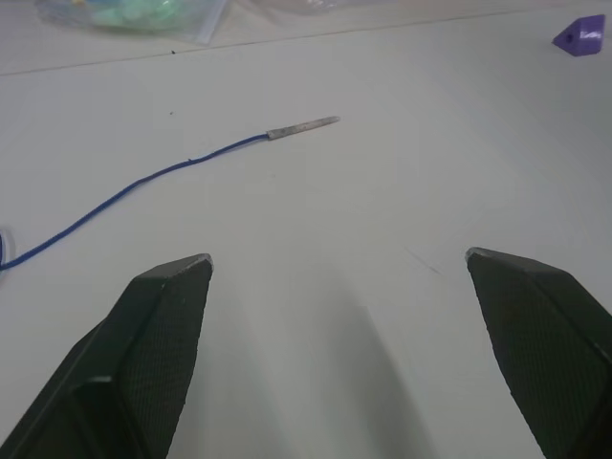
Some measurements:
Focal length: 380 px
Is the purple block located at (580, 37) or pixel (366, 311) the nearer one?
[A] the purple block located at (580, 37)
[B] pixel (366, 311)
B
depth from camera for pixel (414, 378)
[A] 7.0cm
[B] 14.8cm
B
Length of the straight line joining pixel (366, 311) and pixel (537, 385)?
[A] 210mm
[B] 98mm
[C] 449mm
B
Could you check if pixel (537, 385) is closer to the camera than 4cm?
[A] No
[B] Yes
A
